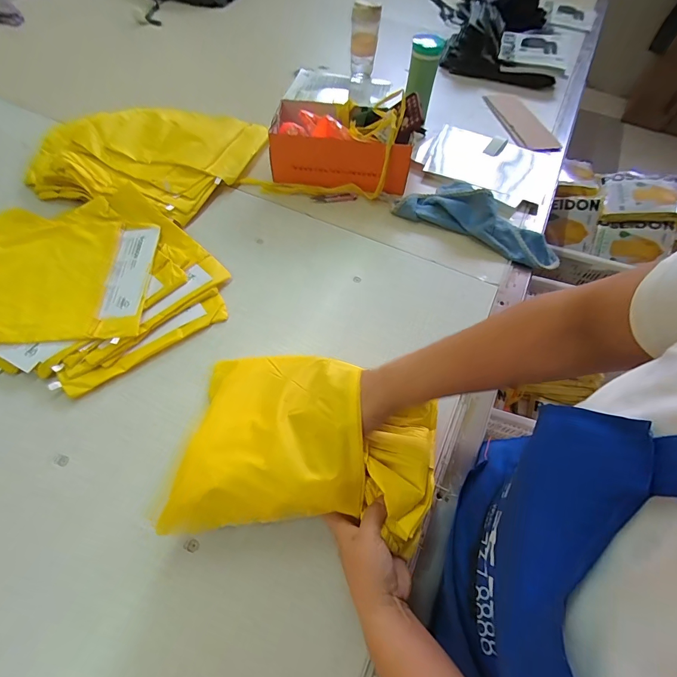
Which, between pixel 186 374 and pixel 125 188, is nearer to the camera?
pixel 186 374

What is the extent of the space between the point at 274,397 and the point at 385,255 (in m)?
0.41

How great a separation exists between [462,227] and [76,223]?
2.579 feet

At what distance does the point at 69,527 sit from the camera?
44.2 cm

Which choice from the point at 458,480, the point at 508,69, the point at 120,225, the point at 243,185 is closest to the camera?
the point at 458,480

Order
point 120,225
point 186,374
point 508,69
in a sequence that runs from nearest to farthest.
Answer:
point 186,374, point 120,225, point 508,69

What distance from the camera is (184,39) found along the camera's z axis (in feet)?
4.35

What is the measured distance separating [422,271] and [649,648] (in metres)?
0.62

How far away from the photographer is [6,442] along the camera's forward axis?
1.629ft

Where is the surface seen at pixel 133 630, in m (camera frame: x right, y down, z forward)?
(-0.226, 0.322, 0.395)

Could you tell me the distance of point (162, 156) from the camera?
81.3 cm

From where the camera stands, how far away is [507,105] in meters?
1.18

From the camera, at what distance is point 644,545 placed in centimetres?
16.6

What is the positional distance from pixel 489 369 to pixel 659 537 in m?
0.21

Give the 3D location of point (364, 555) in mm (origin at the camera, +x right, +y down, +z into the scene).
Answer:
(26, 215, 355)

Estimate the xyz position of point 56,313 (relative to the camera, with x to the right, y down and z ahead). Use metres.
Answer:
(-0.471, -0.042, 0.596)

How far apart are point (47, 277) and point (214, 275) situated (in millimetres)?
292

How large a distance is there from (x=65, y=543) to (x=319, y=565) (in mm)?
309

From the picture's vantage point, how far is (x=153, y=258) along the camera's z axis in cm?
66.7

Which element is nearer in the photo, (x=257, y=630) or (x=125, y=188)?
(x=257, y=630)

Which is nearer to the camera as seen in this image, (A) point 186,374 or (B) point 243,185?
(A) point 186,374

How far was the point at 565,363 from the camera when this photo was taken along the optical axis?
34.1 centimetres

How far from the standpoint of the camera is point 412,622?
33.0 cm
